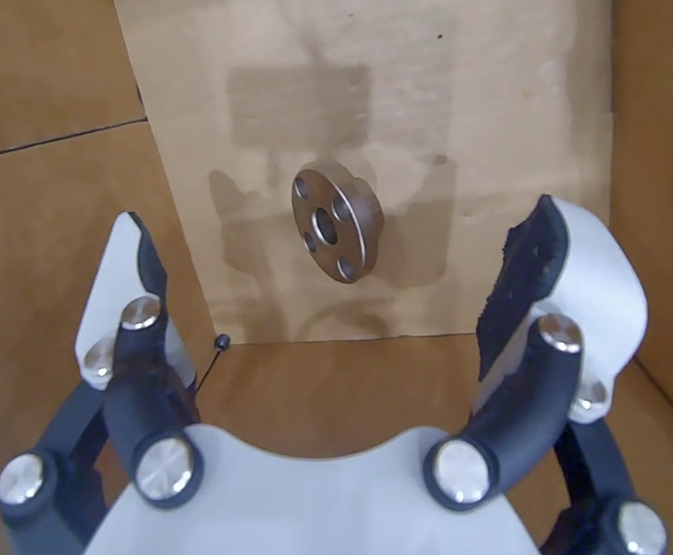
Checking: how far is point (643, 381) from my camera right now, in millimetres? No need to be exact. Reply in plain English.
Point (643, 381) has a depth from the camera of 173 mm.
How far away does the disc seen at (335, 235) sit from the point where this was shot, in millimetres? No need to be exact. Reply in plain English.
The range from the camera to the disc seen at (335, 235) is 176 mm.
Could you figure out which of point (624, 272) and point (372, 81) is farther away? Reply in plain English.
Seen from the camera, of point (624, 272) and point (372, 81) the further one is point (372, 81).
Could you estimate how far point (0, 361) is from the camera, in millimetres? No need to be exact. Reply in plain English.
The camera's distance to point (0, 361) comes out to 116 mm.
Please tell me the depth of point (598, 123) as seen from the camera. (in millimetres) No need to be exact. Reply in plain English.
Measured from the camera, point (598, 123) is 161 mm away.
